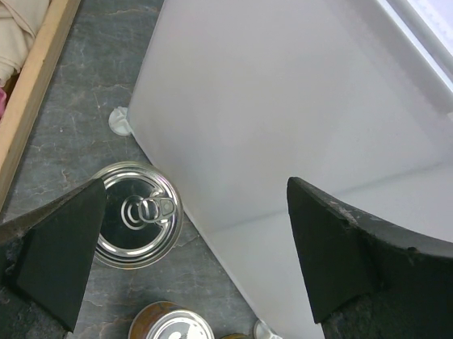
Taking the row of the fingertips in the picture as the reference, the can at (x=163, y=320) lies below it.
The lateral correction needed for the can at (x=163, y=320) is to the left.
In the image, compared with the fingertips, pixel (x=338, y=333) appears lower.
